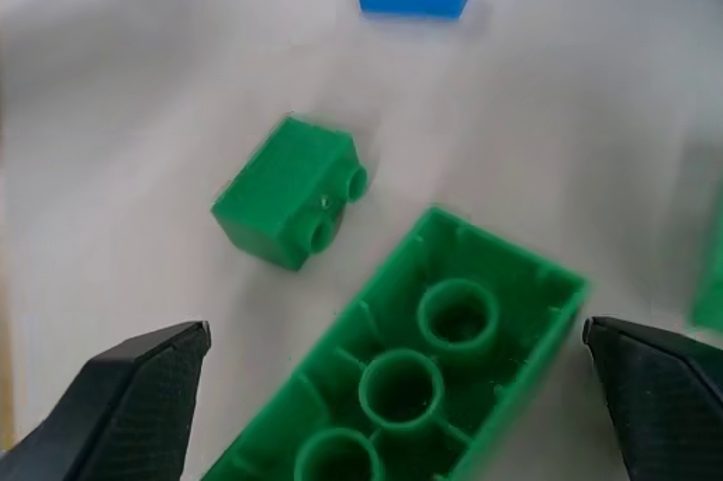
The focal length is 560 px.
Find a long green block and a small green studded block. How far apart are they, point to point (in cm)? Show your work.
Long green block: pixel (432, 310), depth ~ 10.0 cm
Small green studded block: pixel (283, 204), depth ~ 11.8 cm
Offset across the image ~ 3.7 cm
Depth offset = 11.8 - 10.0 = 1.8 cm
Distance = sqrt(offset across the image**2 + depth offset**2) = sqrt(3.7**2 + 1.8**2) = 4.1 cm
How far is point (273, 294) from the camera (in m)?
0.128
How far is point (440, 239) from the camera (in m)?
0.106
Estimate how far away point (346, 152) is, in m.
0.125
